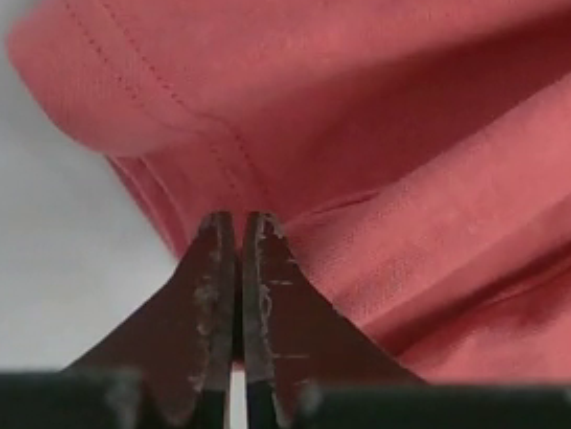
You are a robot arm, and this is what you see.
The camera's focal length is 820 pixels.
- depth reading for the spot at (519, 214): 17.3 centimetres
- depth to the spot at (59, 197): 19.3 centimetres
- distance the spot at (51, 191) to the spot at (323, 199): 6.4 centimetres
